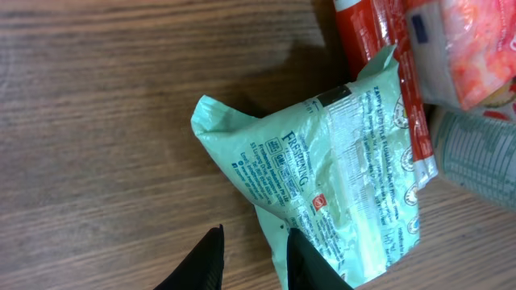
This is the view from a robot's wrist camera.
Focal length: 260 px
| pre-approach gripper alignment for the pale green packet (metres) | right: 0.021 / up: 0.028 |
| forward distance from fingertips along the tool axis to the pale green packet (metres) | 0.009 |
